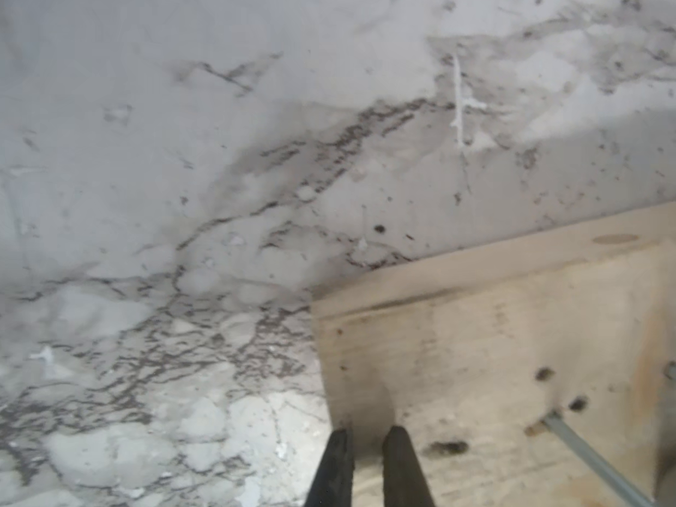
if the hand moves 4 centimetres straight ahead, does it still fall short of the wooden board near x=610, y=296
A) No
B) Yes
A
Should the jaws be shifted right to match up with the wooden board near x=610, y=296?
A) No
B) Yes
B
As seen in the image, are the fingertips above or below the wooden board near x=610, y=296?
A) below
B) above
A
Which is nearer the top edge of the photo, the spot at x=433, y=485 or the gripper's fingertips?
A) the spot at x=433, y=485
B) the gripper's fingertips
B
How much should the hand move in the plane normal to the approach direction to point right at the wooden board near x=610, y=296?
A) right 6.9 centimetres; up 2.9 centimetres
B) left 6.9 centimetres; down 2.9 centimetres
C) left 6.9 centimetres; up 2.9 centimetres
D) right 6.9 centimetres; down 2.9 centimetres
A
